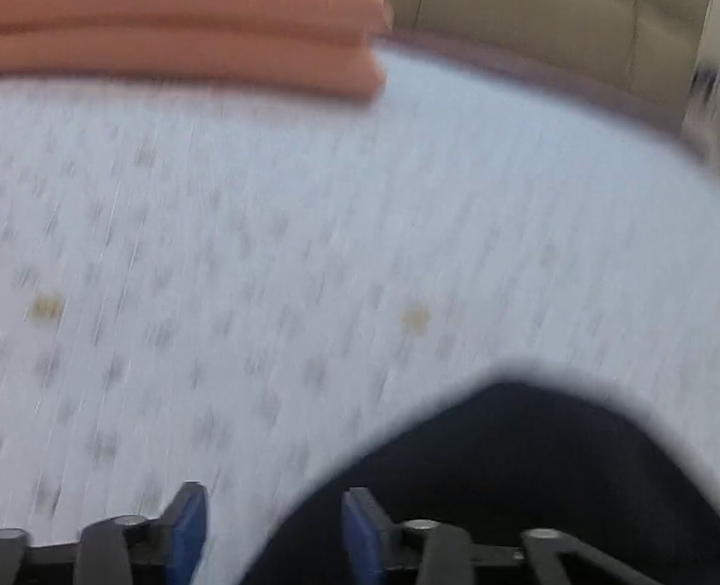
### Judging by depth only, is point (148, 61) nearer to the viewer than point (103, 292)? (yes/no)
no

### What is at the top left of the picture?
It is a stack of folded orange fabric.

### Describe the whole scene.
A gripper with two blue-tipped fingers is over a pale, patterned surface that looks like a bed. Some folded cloth and a dark item rest on it, and a tan padded panel runs along the far edge. The picture is rather blurry.

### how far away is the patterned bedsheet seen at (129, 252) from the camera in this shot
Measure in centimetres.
33.3 cm

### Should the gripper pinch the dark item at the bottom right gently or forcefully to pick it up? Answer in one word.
Gently

